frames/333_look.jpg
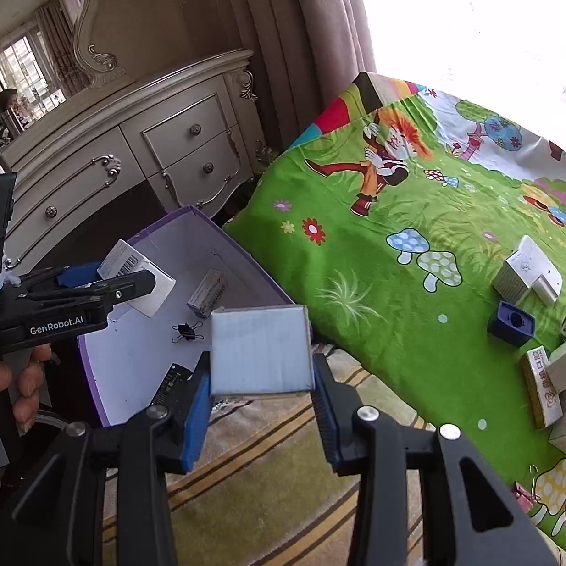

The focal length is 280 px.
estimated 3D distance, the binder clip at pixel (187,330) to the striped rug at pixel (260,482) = 31.1 cm
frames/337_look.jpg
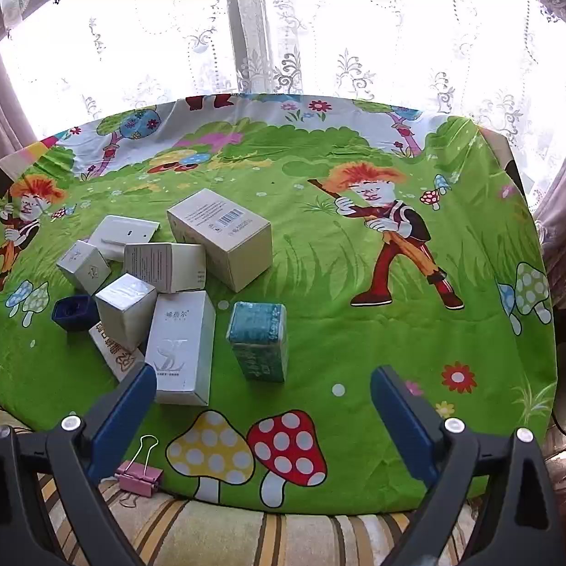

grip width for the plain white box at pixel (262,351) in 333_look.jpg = 3.8 cm
